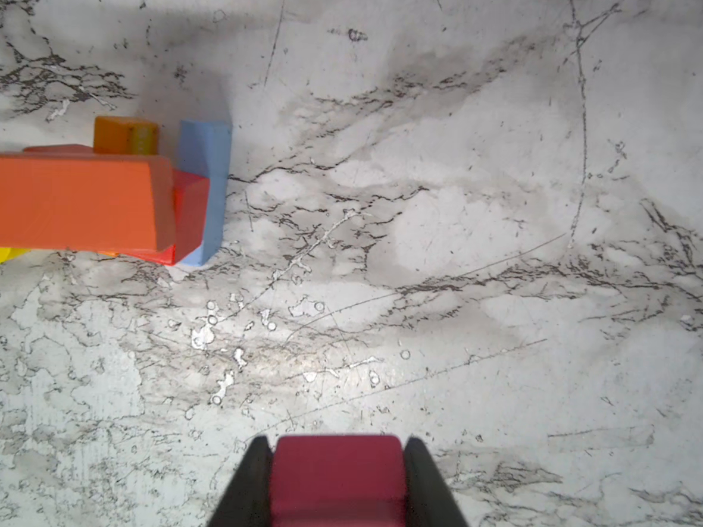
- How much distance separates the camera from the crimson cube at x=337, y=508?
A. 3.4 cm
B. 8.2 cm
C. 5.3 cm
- B
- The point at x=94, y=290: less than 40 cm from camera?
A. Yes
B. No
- A
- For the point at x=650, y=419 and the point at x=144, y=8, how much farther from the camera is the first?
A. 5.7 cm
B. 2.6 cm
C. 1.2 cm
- A
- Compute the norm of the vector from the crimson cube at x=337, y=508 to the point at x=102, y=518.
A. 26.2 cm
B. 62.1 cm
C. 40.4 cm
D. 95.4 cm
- A
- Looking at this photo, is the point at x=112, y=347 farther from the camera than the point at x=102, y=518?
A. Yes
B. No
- B
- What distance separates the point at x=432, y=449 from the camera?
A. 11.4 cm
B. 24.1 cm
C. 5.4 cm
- B
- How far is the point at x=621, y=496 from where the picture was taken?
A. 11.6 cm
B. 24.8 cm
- B
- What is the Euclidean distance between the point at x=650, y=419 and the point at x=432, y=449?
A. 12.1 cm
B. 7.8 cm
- A
